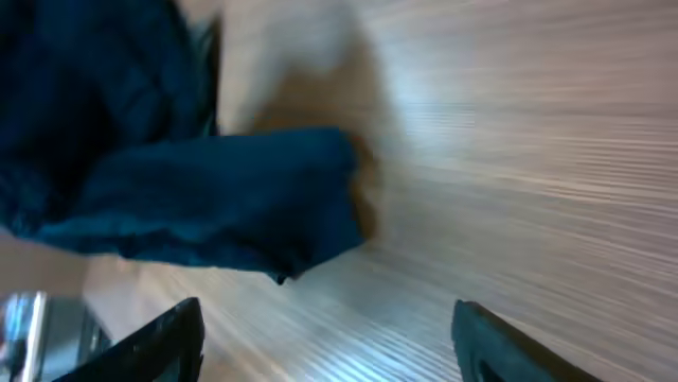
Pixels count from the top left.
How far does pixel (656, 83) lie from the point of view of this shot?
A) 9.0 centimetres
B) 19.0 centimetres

B)

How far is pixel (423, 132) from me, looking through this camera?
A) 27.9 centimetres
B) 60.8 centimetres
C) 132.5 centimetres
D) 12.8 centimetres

A)

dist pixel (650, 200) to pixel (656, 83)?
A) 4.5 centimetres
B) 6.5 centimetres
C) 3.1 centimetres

B)

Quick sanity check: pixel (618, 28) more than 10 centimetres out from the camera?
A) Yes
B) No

A)

